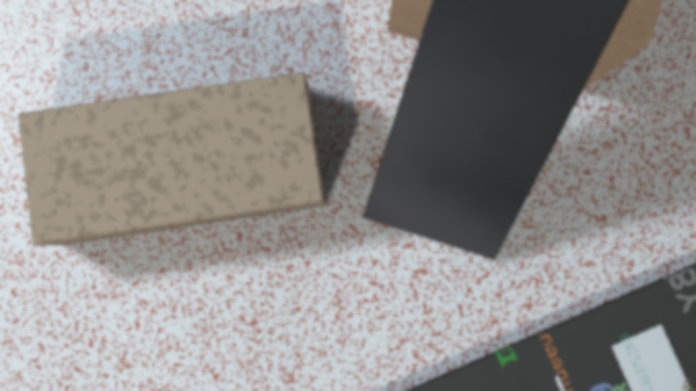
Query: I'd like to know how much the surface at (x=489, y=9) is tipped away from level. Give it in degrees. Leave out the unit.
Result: 57
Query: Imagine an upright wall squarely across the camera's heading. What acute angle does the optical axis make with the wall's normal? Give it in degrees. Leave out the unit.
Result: 87
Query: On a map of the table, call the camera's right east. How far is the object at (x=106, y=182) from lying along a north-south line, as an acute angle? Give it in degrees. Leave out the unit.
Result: 85
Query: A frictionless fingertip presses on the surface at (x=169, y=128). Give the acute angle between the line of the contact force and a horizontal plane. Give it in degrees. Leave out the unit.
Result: 90
